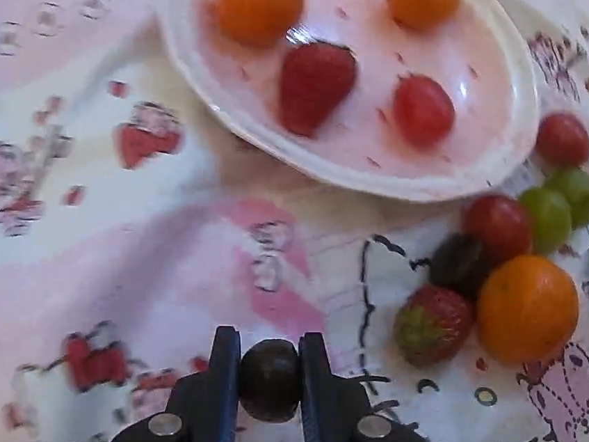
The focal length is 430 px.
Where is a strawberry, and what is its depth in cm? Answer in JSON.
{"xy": [315, 85], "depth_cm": 16.7}
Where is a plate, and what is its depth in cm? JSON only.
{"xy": [507, 164], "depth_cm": 16.9}
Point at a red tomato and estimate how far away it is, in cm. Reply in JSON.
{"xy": [563, 136], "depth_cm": 18.1}
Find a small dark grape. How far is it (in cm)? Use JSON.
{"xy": [268, 379], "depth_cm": 10.5}
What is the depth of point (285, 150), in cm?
15.2
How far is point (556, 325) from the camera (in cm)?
13.0
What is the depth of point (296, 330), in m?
0.154
